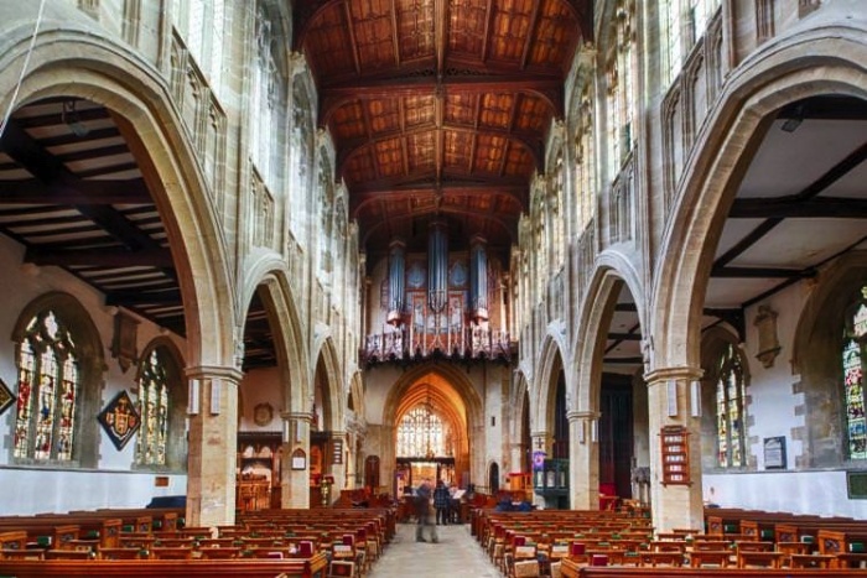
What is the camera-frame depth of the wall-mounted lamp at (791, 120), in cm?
1039.8
